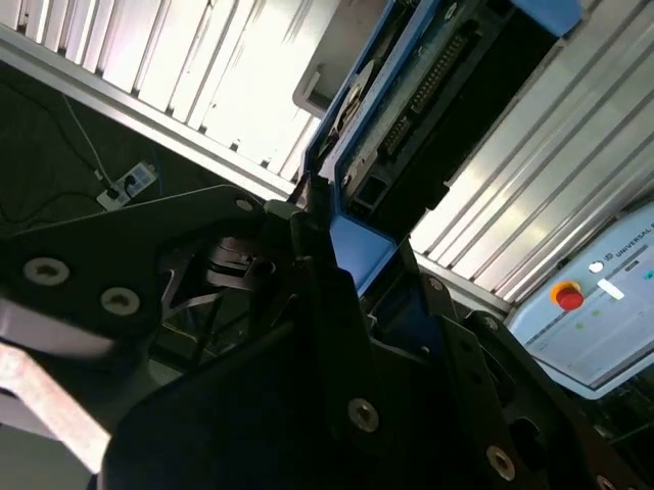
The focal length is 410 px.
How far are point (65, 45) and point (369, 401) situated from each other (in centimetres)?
50.2

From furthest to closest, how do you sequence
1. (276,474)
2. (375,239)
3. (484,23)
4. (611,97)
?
(611,97), (375,239), (484,23), (276,474)

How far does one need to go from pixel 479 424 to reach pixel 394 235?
0.205ft

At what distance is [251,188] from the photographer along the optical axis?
0.491 metres

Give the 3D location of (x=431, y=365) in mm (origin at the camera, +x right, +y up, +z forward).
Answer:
(24, -28, 93)

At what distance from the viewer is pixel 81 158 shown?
1333mm

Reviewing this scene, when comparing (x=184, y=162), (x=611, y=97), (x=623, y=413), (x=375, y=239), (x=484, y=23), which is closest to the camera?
(x=484, y=23)

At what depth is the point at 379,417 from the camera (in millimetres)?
64

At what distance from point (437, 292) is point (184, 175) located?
1352mm

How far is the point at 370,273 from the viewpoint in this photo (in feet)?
0.424

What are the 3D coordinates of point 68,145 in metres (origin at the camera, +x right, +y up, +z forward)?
(-0.836, 0.319, 1.310)

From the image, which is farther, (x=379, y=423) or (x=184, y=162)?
(x=184, y=162)

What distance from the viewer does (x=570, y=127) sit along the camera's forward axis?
44.7 centimetres

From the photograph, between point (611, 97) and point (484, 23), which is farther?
point (611, 97)

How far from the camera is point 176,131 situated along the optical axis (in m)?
0.459

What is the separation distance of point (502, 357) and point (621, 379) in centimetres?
65.7

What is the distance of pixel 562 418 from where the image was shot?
9.1 cm

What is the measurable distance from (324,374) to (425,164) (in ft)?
0.223

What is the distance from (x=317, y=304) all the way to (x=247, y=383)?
0.021 metres

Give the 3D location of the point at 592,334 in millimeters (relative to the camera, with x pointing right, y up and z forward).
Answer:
(374, -128, 562)

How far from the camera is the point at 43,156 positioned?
1333mm

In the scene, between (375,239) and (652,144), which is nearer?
(375,239)

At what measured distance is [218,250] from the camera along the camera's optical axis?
0.339 feet
